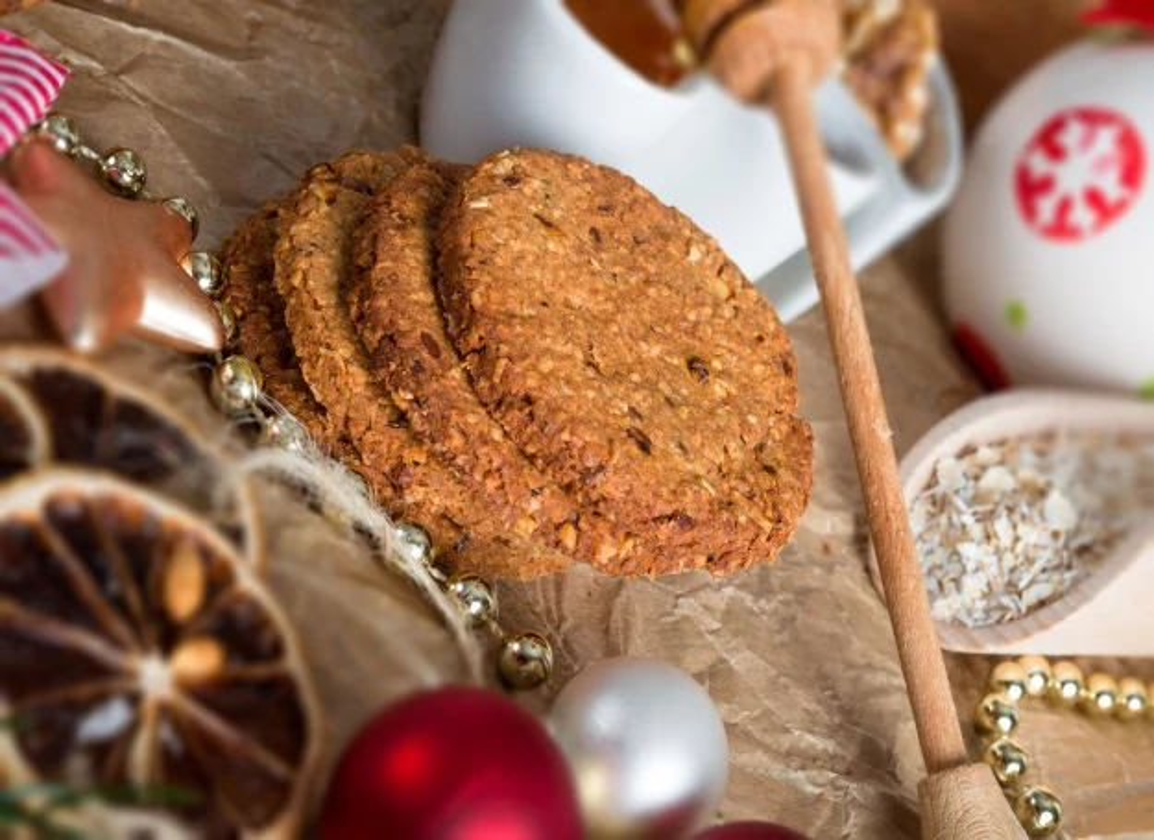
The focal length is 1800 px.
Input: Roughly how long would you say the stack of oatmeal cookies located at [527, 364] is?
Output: 9.1 cm.
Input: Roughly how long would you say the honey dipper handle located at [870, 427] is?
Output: 11.7 cm.
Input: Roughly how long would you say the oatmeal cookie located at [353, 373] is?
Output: 6.0 cm.
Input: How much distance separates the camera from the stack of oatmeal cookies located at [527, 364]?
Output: 25.2 cm.
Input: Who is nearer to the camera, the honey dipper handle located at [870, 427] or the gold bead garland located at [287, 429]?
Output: The gold bead garland.
